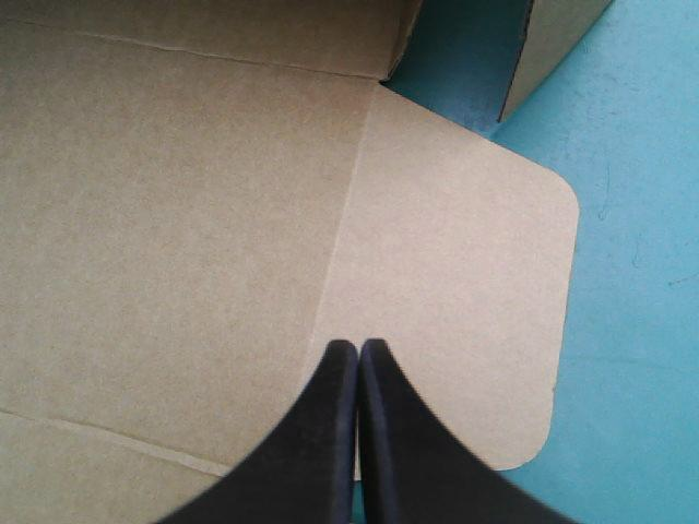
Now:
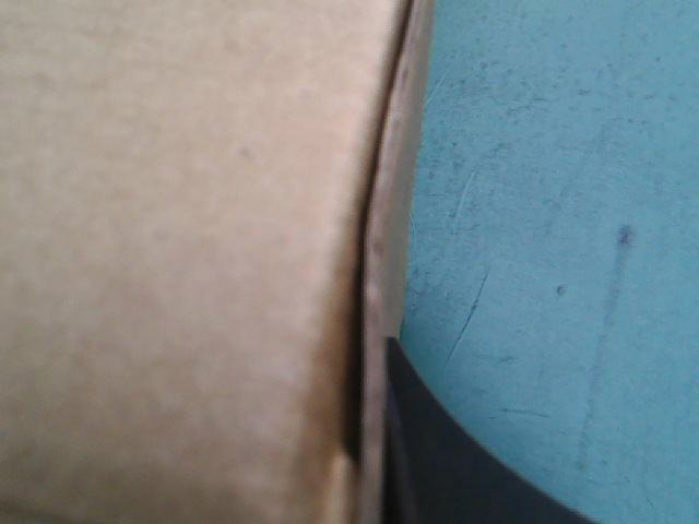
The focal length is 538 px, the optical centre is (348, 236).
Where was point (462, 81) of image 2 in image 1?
out of view
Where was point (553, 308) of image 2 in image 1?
out of view
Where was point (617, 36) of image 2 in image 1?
out of view
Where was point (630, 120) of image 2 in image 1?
out of view
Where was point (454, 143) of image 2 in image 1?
out of view
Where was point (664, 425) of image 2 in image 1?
out of view
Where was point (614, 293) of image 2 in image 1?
out of view
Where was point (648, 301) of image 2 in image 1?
out of view
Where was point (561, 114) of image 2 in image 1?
out of view
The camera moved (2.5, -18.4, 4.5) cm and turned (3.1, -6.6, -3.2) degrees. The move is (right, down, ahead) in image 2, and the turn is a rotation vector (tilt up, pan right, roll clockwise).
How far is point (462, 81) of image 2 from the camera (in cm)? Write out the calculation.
Match in image 1: out of view, so can't triangulate
Estimated depth ≈ 28.4 cm
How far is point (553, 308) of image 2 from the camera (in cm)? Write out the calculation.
Match in image 1: out of view, so can't triangulate
Estimated depth ≈ 23.7 cm
